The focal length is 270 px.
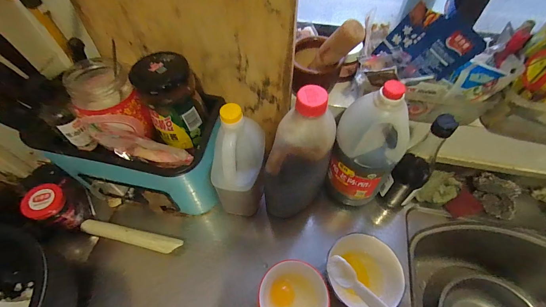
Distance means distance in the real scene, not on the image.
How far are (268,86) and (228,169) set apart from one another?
0.533ft

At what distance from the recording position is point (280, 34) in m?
0.397

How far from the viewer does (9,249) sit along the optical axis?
49.4cm

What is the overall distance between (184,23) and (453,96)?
45.7 centimetres

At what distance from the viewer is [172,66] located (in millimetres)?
392

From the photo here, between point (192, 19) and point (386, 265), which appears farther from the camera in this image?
point (386, 265)

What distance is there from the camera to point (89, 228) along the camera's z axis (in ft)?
1.773

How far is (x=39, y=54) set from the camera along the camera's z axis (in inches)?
23.37

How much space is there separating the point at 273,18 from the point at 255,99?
159 millimetres

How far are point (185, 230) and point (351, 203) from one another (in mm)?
366

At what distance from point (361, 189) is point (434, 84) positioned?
0.217 meters

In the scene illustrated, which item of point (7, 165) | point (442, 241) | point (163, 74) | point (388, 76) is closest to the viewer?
point (163, 74)

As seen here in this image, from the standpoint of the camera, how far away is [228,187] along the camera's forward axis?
0.461m

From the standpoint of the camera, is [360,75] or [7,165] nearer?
[360,75]

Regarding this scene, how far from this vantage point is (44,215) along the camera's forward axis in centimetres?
47.7

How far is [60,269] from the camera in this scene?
455mm

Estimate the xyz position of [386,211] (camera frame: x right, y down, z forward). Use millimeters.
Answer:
(251, 128, 596)

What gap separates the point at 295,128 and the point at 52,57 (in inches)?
24.10

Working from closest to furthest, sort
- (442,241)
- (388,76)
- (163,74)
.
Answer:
(163,74), (388,76), (442,241)

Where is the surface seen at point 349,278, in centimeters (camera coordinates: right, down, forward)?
(7.4, 12.1, 26.0)

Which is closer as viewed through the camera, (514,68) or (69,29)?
(514,68)

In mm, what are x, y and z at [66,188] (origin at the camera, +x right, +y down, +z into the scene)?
(-399, 67, 520)

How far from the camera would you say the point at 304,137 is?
40.0 centimetres
